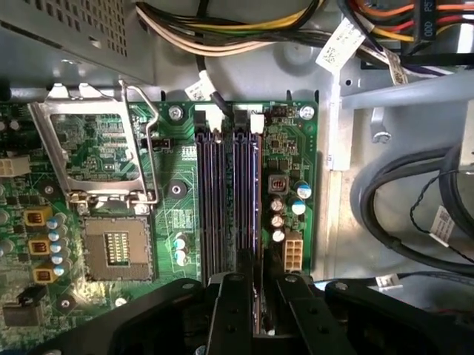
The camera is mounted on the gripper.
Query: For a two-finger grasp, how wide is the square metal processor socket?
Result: 4.0 cm
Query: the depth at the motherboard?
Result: 16.9 cm
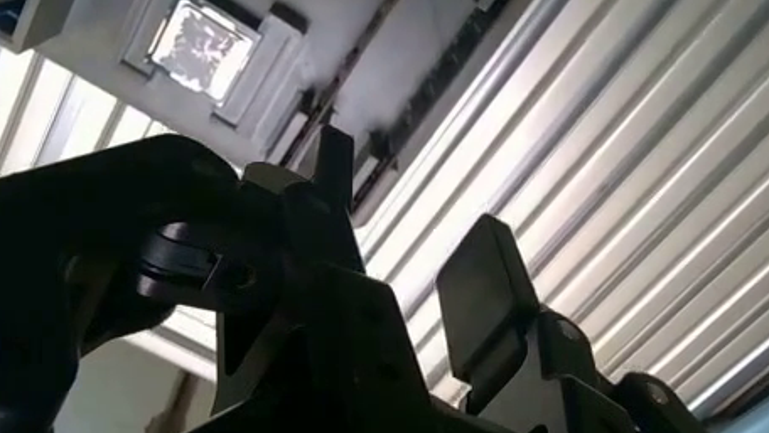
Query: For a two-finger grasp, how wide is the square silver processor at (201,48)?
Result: 3.5 cm
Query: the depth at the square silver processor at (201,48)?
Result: 27.3 cm
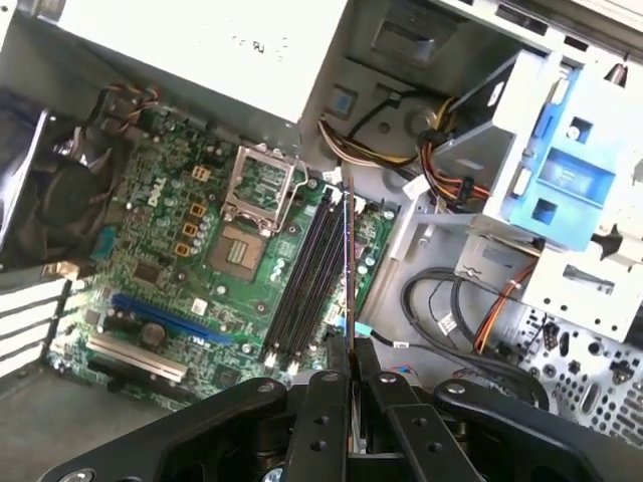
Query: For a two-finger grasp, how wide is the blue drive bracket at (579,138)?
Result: 4.4 cm
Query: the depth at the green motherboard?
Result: 34.7 cm
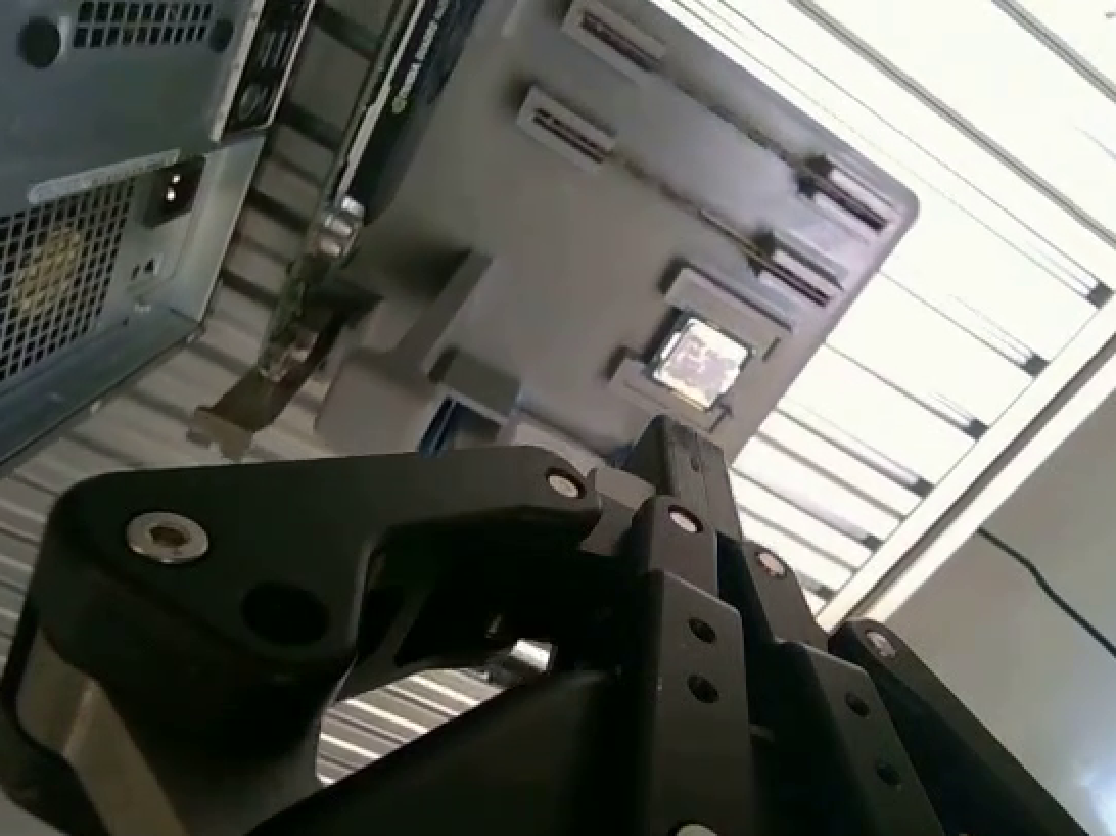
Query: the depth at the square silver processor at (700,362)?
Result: 35.2 cm
